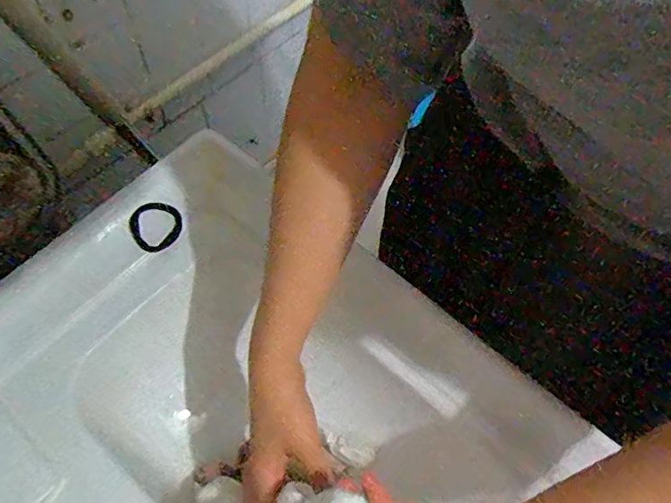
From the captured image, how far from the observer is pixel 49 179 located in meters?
0.496

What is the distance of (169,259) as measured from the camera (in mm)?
530

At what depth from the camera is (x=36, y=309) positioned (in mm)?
484

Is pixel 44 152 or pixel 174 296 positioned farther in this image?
pixel 174 296

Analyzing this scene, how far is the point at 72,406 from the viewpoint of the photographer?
0.466 meters

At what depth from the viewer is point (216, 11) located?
0.899 m

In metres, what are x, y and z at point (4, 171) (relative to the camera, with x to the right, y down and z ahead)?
(-0.281, -0.068, 0.453)

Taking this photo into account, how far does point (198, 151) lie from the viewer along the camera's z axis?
1.865 ft

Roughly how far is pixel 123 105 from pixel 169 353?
25.2 centimetres

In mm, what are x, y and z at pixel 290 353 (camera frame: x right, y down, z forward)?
(-34, 76, 395)

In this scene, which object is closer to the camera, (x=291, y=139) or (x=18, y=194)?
(x=291, y=139)

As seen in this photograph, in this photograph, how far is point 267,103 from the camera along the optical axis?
0.596 metres

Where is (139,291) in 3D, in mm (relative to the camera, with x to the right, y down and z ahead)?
(-189, 39, 514)

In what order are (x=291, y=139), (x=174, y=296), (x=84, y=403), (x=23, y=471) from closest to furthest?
(x=291, y=139) → (x=23, y=471) → (x=84, y=403) → (x=174, y=296)

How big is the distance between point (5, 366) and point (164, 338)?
13.5 cm

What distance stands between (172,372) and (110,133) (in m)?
0.246

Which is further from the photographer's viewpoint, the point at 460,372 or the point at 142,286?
the point at 142,286

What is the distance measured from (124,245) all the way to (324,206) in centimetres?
25.0

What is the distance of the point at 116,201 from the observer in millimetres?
530

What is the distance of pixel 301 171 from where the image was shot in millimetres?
368

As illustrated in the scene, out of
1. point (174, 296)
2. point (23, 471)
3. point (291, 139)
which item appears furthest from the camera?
point (174, 296)

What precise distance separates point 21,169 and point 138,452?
0.905 ft

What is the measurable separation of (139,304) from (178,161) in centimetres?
15.5
